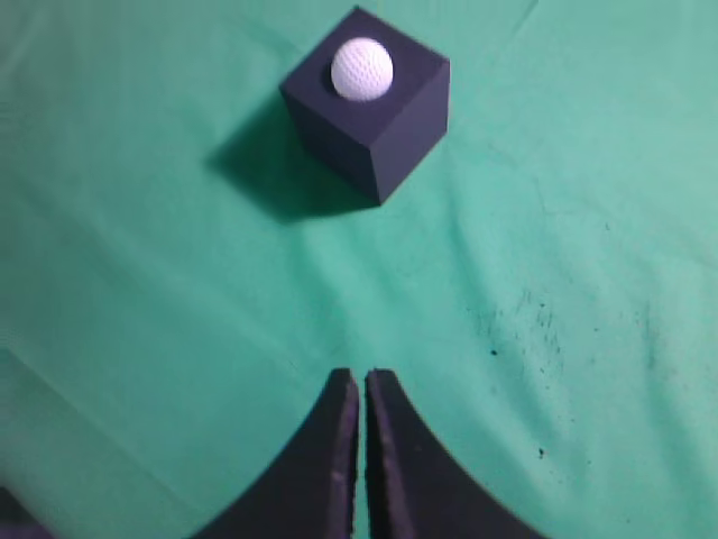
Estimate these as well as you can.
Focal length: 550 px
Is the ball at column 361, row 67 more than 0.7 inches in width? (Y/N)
Y
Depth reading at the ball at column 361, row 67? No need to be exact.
14 inches
